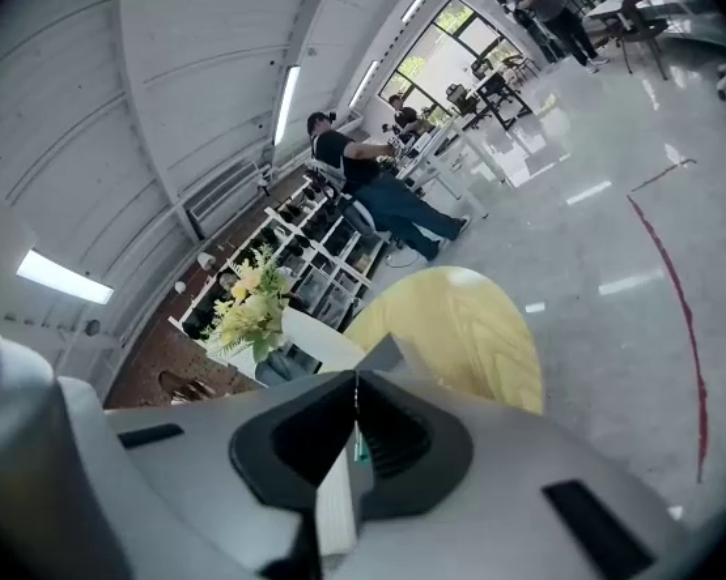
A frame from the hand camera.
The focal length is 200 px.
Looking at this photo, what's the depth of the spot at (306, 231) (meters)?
~2.80m

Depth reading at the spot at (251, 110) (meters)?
~1.78m

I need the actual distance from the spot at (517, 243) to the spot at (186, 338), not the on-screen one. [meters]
~3.91m

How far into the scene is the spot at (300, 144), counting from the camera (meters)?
~3.53m

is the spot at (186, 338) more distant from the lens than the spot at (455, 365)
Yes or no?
Yes

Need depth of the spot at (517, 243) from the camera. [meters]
~1.10m

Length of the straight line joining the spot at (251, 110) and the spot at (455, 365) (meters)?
~3.29m

